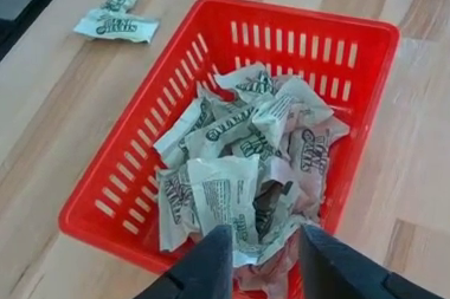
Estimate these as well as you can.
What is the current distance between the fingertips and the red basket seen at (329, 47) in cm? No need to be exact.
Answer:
14cm
